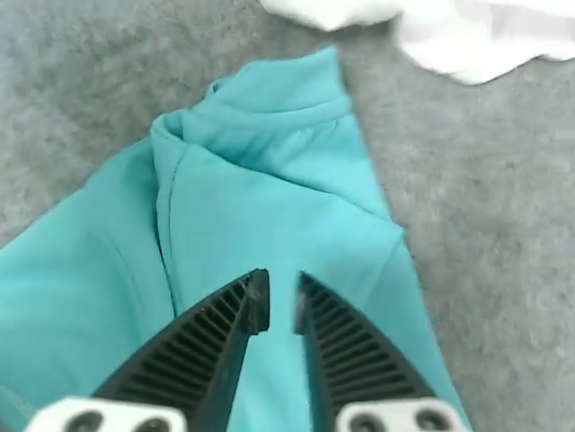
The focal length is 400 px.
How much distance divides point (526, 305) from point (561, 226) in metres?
0.045

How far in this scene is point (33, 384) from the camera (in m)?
0.182

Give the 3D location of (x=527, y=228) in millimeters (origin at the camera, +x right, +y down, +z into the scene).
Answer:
(119, 6, 209)

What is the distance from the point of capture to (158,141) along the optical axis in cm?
16.5

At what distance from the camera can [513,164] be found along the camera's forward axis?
0.203 m

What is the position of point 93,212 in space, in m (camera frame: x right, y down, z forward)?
(-0.085, -0.002, 0.170)

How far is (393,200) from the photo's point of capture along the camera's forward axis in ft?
0.648

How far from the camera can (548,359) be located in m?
0.221

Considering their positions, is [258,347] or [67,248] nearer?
[67,248]

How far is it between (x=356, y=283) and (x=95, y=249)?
11.3 centimetres

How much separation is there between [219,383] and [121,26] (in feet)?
0.507

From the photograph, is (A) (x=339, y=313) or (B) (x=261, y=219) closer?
(A) (x=339, y=313)

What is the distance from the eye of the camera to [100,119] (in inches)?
6.93

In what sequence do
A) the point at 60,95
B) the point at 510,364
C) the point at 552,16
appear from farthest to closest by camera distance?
the point at 510,364 > the point at 552,16 > the point at 60,95

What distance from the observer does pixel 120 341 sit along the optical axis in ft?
0.602

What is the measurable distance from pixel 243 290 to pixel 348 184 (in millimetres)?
85

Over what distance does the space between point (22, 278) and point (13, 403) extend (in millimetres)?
60

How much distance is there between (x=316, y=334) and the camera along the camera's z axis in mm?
101

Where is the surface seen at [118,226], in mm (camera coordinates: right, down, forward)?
(-74, 4, 169)

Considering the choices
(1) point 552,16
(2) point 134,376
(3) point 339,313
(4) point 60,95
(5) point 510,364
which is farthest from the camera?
(5) point 510,364

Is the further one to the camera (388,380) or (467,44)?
(467,44)

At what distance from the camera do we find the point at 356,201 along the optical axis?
18.6 cm

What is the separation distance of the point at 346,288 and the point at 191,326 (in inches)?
3.61
